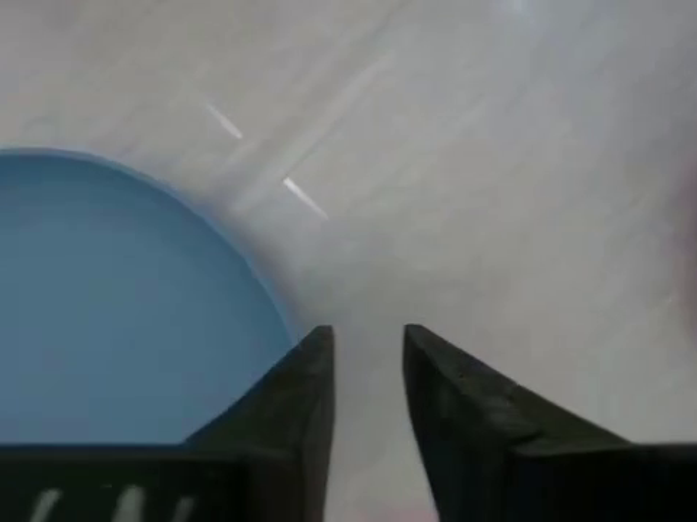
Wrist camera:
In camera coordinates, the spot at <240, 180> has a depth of 7.1 inches.
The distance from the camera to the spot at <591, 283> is 7.5 inches.
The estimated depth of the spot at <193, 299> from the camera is 7.0 inches.
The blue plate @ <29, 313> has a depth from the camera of 6.8 inches.
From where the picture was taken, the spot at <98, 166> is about 6.8 inches away.
